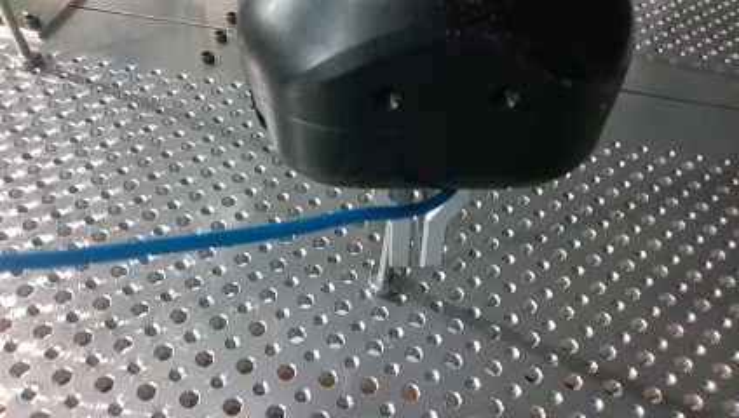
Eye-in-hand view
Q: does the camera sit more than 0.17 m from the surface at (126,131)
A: Yep.
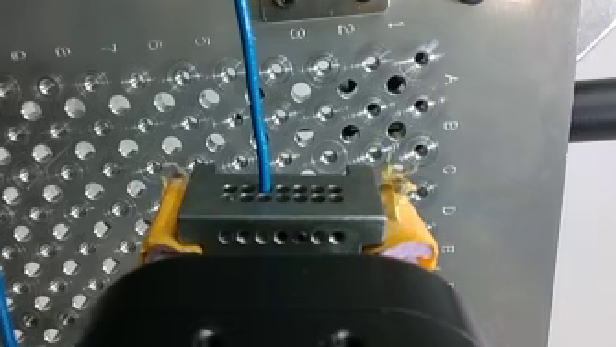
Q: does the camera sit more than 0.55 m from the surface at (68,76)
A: Nope.
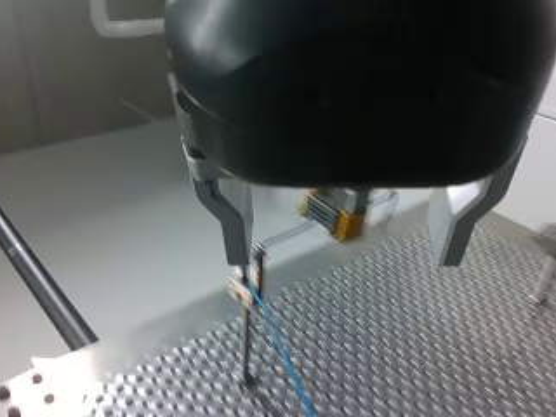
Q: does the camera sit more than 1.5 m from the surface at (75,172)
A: Yep.
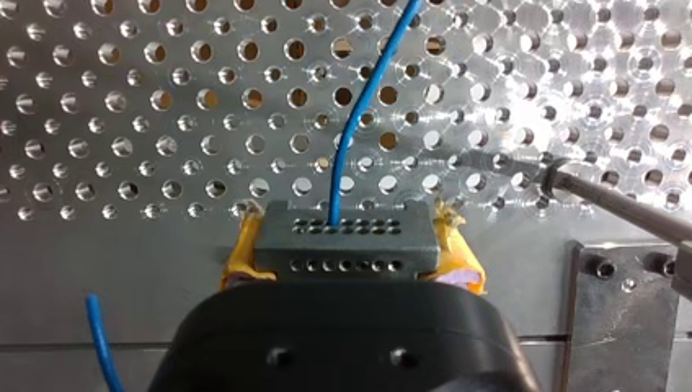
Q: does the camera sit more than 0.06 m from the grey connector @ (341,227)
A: Yep.
